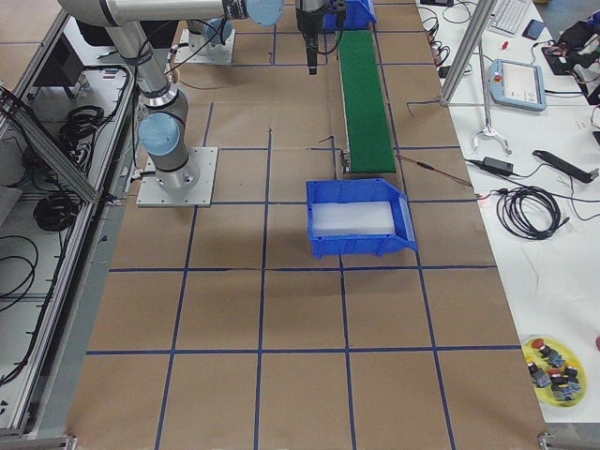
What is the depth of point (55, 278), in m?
1.75
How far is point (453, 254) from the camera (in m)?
1.08
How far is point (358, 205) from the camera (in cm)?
114.4
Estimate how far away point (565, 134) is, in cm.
141.8
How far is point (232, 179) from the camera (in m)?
1.23
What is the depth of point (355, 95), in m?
1.35
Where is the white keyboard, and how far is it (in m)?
(508, 20), 1.770 m
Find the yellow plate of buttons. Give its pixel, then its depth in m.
(559, 376), 0.951 m
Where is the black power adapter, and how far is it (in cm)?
(503, 167), 132.2 cm
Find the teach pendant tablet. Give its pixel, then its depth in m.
(518, 84), 1.533 m
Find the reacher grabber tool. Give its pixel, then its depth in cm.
(487, 130), 142.7 cm
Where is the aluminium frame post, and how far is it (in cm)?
(478, 22), 110.8 cm
